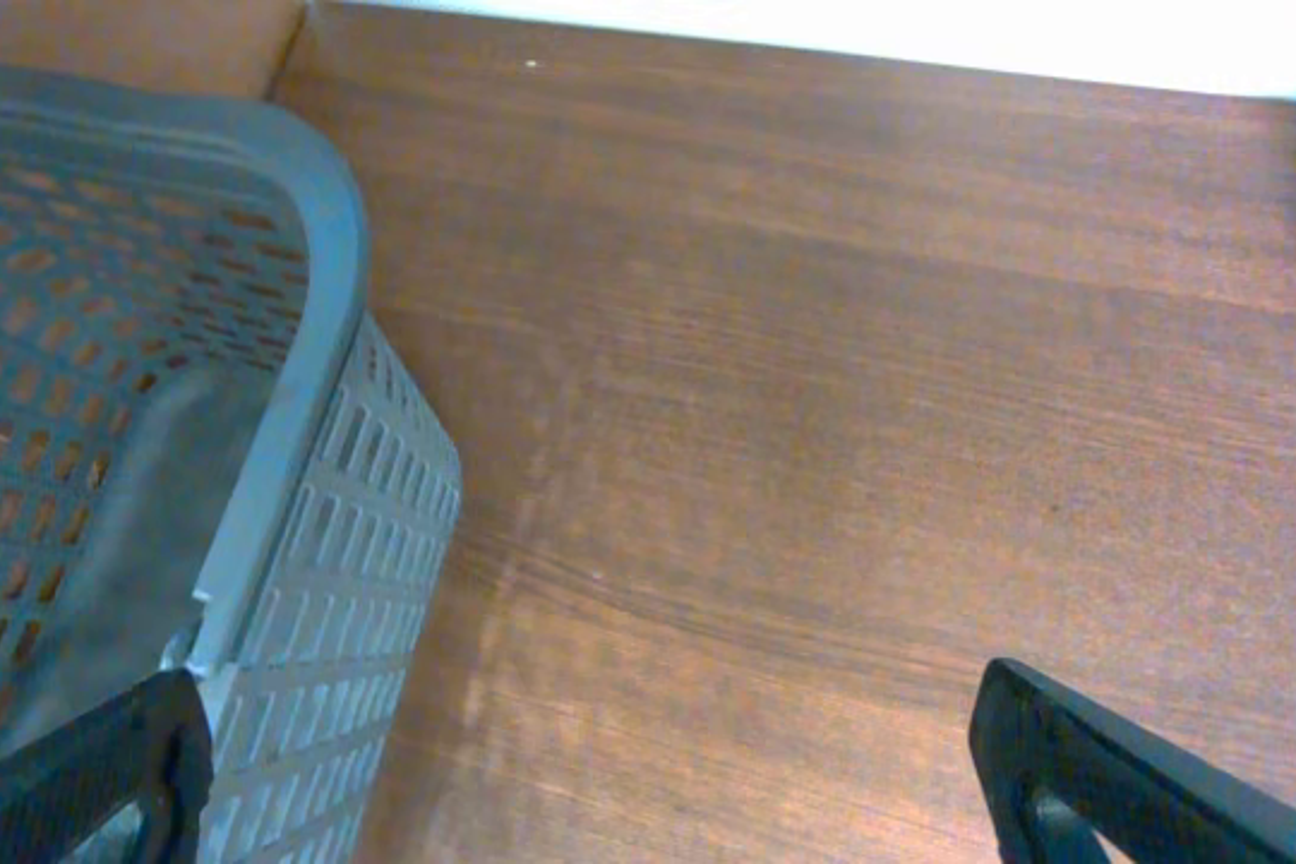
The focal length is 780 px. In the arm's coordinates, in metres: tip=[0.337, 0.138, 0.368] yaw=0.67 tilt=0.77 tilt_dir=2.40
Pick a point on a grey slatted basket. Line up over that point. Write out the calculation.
Grey slatted basket: pixel (99, 241)
Where the gripper would land: (691, 683)
Offset right in the image ≈ -0.273 m
Offset up in the image ≈ 0.202 m
Image right, in the arm's axes = (cos(yaw), sin(yaw)) = (cos(0.67), sin(0.67)) = (0.784, 0.621)
Image up, in the arm's axes = (-sin(yaw), cos(yaw)) = (-0.621, 0.784)
Move = offset right × image right + offset up × image up = -0.273 × (0.784, 0.621) + 0.202 × (-0.621, 0.784) = (-0.339, -0.011) m
New position = tip + move = (0.337, 0.138) + (-0.339, -0.011) = (-0.002, 0.127) m
Length of the move = √((-0.339)² + (-0.011)²) = 0.339 m
Lined up already (within 0.02 m)? 0.339 ≥ 0.02, so no
